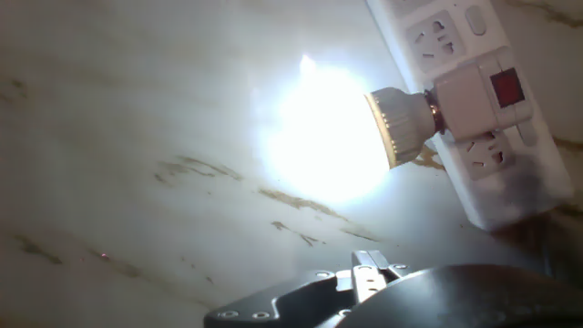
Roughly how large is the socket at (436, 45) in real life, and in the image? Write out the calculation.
True span: about 3.4 cm
Endpoints: (424, 20), (445, 63)
Span in pixels = sqrt((445 - 424)^2 + (63 - 20)^2) = 48 px
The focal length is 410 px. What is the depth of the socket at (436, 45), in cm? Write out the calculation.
Distance = focal length * true span / span in pixels = 410 * 3.4 / 48 = 29.0 cm
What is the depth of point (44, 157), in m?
0.353
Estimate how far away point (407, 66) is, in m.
0.303
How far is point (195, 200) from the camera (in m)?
0.347
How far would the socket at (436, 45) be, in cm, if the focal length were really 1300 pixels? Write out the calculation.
Distance = focal length * true span / span in pixels = 1300 * 3.4 / 48 = 92.1 cm
